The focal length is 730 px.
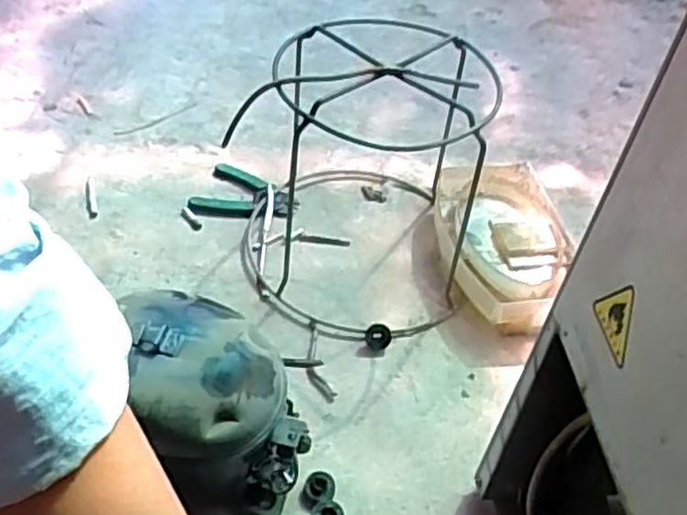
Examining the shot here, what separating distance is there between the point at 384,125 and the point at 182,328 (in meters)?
0.608

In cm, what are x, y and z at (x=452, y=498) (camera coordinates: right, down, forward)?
(10.0, 22.0, 67.1)

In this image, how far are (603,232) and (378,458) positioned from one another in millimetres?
361

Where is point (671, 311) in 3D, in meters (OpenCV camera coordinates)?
(0.158, 0.026, 0.358)

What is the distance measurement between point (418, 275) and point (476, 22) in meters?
0.675

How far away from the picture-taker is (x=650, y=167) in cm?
37.0

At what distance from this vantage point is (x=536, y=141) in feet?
3.551

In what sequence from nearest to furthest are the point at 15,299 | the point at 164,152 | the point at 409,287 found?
1. the point at 15,299
2. the point at 409,287
3. the point at 164,152

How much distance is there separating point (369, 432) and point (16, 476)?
49.7 cm

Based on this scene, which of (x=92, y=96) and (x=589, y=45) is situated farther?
(x=589, y=45)

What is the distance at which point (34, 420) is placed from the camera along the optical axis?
9.45 inches

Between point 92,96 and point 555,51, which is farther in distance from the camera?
point 555,51

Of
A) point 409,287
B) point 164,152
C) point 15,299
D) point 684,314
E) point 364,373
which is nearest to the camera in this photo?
point 15,299

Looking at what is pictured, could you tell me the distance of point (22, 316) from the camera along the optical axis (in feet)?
0.778

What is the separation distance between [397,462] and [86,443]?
0.478m

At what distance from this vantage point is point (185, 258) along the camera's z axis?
86.4 centimetres

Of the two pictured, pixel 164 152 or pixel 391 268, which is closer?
pixel 391 268

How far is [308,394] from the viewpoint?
2.411 ft

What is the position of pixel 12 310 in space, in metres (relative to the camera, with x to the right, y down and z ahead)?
(-0.108, 0.017, 0.235)

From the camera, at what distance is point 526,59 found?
4.087 feet

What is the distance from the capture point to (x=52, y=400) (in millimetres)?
243

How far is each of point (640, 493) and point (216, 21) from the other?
111.2 centimetres

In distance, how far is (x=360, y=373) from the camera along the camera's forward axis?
2.507ft
